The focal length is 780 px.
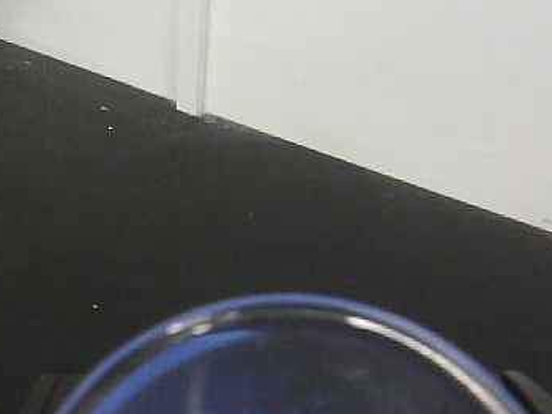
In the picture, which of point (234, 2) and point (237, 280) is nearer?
point (237, 280)

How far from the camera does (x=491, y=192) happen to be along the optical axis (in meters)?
0.688

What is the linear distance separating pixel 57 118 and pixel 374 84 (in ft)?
1.000

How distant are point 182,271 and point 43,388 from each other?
1.571ft

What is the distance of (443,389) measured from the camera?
10.0cm

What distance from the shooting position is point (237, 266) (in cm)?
59.6

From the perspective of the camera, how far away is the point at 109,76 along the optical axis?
0.837 meters

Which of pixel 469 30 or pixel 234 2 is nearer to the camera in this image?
pixel 469 30

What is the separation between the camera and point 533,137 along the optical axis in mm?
646

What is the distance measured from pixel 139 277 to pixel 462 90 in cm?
30.7

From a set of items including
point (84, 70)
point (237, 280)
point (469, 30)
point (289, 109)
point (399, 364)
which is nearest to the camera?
point (399, 364)

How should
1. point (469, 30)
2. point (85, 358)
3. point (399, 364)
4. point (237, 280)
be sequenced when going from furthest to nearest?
point (469, 30) → point (237, 280) → point (85, 358) → point (399, 364)

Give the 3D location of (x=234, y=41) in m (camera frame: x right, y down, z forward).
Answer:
(-0.039, -0.156, 0.742)

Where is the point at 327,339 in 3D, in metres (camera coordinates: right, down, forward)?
(0.007, 0.018, 0.105)

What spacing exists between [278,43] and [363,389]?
0.640 meters

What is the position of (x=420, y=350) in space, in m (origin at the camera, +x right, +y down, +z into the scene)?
(0.019, 0.019, 0.103)

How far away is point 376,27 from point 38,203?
316 millimetres

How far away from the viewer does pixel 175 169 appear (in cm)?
70.4

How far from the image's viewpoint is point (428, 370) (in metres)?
0.102

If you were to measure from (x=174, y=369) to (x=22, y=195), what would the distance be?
0.579 metres

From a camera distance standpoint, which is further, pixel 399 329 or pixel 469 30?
pixel 469 30

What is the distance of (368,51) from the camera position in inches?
26.76

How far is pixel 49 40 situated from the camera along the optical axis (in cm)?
85.4
